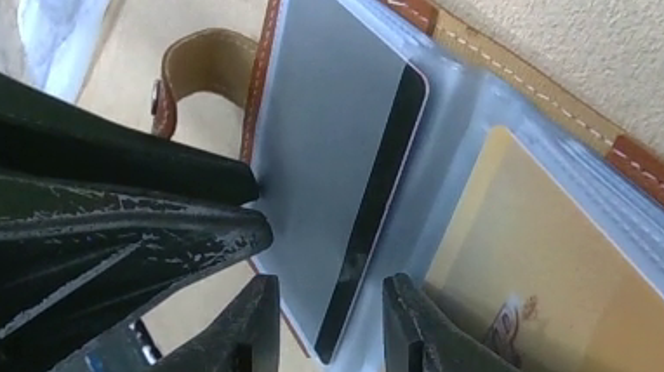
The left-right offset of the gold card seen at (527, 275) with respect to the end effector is 3.6cm right.
